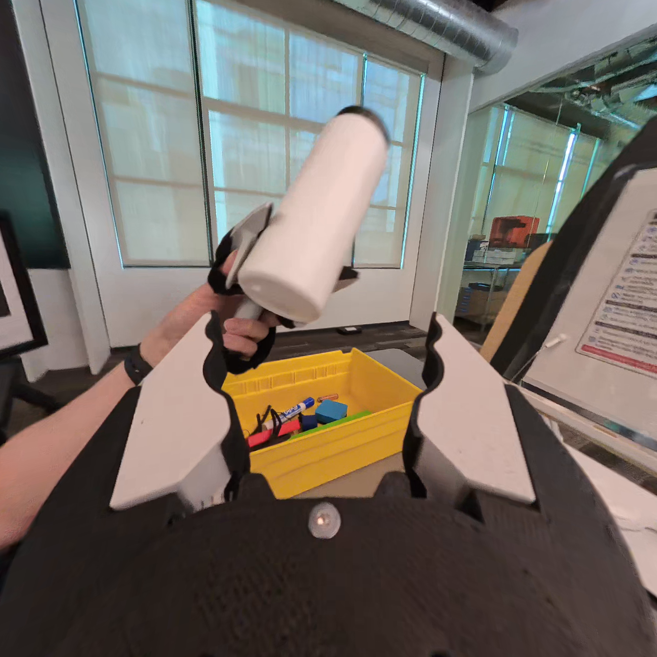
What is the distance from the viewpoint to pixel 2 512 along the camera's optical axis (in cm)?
27.5

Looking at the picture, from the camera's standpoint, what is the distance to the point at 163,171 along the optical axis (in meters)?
2.318

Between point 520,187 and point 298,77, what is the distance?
3455 mm

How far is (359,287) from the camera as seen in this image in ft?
10.979

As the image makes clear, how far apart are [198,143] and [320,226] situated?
9.388 feet

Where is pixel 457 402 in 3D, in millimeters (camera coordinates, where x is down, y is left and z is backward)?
(21, -37, -78)

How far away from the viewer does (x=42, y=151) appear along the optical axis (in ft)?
3.092

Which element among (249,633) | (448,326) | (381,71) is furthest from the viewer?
(381,71)

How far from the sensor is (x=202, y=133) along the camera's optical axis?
7.741 feet

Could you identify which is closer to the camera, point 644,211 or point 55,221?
point 644,211

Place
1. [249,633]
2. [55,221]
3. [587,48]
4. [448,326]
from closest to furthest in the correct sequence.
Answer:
[249,633], [448,326], [55,221], [587,48]

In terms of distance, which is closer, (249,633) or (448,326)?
(249,633)

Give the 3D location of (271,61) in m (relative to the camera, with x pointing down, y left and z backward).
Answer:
(-2.335, 0.499, -2.413)

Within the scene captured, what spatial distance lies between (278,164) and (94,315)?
2.074m

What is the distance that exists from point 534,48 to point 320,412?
3.544 metres

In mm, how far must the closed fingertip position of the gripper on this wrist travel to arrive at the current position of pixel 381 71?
3758

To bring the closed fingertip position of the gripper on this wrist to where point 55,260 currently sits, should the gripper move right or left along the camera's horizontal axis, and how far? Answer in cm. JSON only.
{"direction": "left", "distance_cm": 101.5}

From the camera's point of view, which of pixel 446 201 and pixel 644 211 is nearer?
pixel 644 211

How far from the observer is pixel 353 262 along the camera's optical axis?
327.8cm

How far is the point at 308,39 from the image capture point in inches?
97.52

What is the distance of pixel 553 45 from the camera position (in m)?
2.187

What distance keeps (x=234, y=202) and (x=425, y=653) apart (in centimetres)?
298.0

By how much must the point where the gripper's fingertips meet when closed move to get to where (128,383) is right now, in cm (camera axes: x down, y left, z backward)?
(7.0, 20.8, -13.6)

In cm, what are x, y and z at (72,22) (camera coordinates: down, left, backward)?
(-205.9, 172.1, -185.2)

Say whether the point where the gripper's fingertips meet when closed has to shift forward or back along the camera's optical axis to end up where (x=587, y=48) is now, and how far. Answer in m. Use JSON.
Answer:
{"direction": "forward", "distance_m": 1.860}

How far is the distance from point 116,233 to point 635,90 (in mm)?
5325

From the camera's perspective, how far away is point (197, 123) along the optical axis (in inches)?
91.63
